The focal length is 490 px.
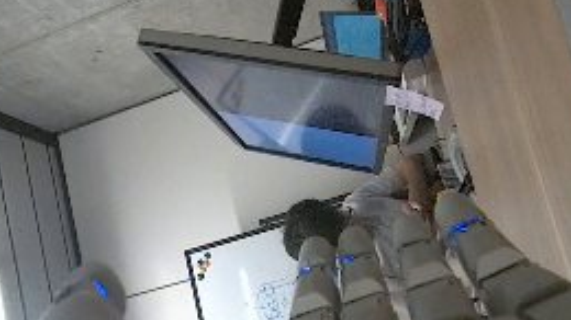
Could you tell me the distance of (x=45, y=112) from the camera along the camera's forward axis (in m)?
2.282

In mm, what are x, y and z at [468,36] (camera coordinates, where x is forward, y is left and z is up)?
(416, -144, 87)

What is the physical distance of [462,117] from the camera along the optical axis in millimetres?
486

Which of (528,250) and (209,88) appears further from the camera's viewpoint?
(209,88)

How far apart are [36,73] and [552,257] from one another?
81.53 inches

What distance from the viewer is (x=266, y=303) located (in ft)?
6.606

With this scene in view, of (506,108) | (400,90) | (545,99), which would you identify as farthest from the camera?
(400,90)

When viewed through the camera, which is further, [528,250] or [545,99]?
[528,250]

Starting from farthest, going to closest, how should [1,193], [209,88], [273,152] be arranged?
1. [1,193]
2. [273,152]
3. [209,88]

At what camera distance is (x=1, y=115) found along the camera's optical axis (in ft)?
7.112

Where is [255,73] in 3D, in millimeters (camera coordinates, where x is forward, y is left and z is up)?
(728, 46, 112)

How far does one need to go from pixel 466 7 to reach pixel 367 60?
0.257 metres

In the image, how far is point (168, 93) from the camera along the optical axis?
247.1 cm

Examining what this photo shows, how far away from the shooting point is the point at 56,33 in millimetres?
1789

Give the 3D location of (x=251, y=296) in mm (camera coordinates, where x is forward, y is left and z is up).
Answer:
(2027, 151, -546)

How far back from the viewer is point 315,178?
2251mm

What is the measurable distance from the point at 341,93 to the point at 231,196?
1.618 meters

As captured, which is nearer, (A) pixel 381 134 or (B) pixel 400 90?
(B) pixel 400 90

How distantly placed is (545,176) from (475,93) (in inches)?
4.82

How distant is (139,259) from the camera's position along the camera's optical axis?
2.305 metres

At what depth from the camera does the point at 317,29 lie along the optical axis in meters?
2.369

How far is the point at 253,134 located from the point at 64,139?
1.757 meters

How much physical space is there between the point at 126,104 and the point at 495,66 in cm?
230.4
